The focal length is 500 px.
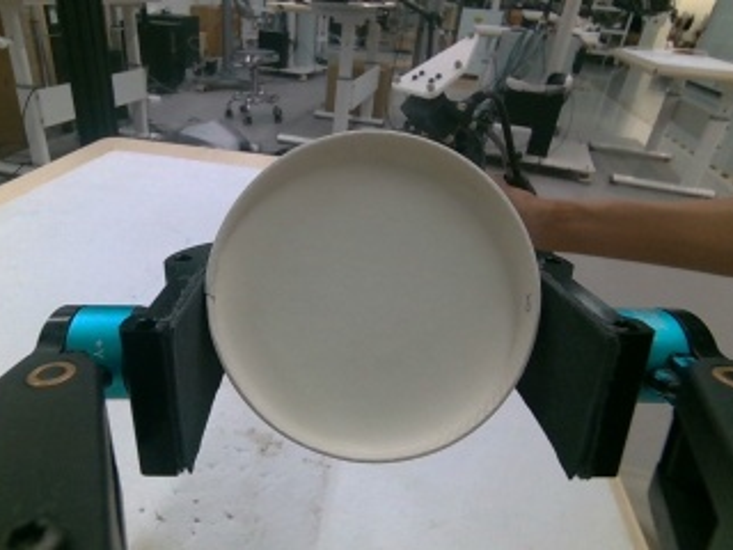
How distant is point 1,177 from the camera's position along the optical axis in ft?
6.445

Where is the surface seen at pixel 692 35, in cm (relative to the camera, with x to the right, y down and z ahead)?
(279.0, -206.2, 454.1)

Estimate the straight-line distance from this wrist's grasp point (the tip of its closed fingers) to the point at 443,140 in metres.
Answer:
0.307

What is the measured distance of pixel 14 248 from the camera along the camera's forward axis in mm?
384

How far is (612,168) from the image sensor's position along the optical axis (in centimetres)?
343.9

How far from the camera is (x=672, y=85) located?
3.645m

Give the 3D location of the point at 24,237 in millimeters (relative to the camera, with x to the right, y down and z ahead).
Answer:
(-295, -33, 400)

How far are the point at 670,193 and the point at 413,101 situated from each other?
10.920 ft

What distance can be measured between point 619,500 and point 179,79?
13.005 ft

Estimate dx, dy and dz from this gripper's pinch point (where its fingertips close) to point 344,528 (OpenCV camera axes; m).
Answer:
(-0.009, 0.106, 0.107)

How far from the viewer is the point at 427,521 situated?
0.231m

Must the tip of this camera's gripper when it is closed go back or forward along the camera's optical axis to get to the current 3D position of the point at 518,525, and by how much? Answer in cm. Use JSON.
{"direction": "forward", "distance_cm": 12.3}

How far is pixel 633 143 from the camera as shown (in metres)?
3.887

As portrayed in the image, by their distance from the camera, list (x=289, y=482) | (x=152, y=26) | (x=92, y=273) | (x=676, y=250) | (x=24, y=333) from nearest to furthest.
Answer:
(x=289, y=482), (x=24, y=333), (x=92, y=273), (x=676, y=250), (x=152, y=26)

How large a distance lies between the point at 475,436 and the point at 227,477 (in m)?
0.135

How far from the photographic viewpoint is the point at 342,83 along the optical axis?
251.2 centimetres

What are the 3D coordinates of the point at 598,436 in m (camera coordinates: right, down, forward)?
(0.035, 0.024, 0.078)

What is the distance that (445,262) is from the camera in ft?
0.296

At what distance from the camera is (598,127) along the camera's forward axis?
4195 mm

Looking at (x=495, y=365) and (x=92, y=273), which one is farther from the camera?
(x=92, y=273)

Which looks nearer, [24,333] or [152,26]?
[24,333]

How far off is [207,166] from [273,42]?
4344 mm

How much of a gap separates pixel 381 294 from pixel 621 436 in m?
0.043

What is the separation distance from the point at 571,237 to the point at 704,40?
5.328m

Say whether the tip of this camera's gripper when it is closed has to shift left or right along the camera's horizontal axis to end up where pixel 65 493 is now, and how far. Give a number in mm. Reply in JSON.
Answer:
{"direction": "left", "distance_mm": 28}

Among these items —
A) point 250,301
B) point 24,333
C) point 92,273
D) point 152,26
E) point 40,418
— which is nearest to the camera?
point 40,418
